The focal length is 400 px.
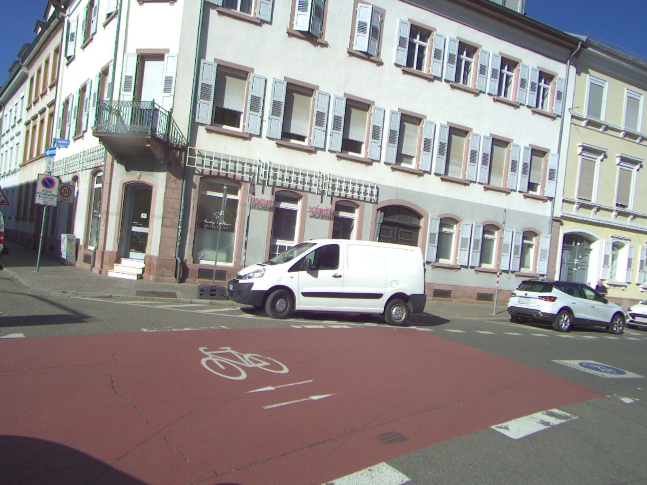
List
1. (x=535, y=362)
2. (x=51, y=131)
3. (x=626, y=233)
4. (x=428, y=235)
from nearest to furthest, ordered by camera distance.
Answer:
1. (x=535, y=362)
2. (x=428, y=235)
3. (x=51, y=131)
4. (x=626, y=233)

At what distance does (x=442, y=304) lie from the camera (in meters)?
16.2

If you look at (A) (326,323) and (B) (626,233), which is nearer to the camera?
(A) (326,323)

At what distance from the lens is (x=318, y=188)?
1462 centimetres

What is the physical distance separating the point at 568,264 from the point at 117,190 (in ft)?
67.4

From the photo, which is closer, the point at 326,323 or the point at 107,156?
the point at 326,323

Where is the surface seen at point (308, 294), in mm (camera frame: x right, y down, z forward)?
(-348, 1113, 8853)

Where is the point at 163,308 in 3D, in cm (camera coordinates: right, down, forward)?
(-353, 140, 856)

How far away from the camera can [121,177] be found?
12753 millimetres

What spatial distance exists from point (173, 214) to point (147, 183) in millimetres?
1310

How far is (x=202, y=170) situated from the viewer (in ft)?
42.6

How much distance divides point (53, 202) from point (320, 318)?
944 cm

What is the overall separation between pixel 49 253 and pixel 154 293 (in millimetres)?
11151

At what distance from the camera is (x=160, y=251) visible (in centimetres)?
1244

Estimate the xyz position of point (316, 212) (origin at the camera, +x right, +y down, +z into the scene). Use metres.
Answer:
(-0.29, -1.04, 14.55)

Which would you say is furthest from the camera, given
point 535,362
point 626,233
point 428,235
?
point 626,233

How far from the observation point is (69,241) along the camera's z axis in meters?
14.6

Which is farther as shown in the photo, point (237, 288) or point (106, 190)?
point (106, 190)

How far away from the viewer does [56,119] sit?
741 inches

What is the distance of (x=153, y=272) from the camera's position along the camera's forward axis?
40.7ft

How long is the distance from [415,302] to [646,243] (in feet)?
63.7

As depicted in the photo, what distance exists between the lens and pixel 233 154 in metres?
13.4

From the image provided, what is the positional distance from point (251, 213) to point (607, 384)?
1033cm
